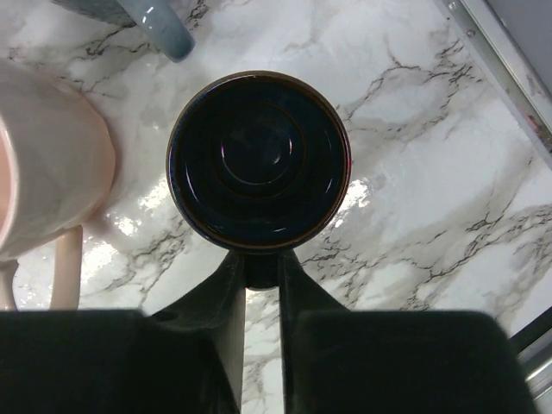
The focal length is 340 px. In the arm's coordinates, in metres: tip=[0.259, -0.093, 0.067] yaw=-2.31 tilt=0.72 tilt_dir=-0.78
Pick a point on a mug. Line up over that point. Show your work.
Mug: pixel (56, 147)
Spot straight below the gripper: (264, 253)
Gap right in the image ≈ -0.078 m
Gap up in the image ≈ 0.047 m
Image right, in the arm's axes = (cos(yaw), sin(yaw)) = (cos(-2.31), sin(-2.31)) = (-0.674, -0.739)
Image up, in the arm's axes = (-sin(yaw), cos(yaw)) = (0.739, -0.674)
Move = gap right × image right + gap up × image up = -0.078 × (-0.674, -0.739) + 0.047 × (0.739, -0.674) = (0.087, 0.026) m
Target = tip + move = (0.259, -0.093) + (0.087, 0.026) = (0.346, -0.067) m
Distance to move = √(0.087² + 0.026²) = 0.091 m
Lined up to begin with (within 0.02 m)? 0.091 ≥ 0.02, so no
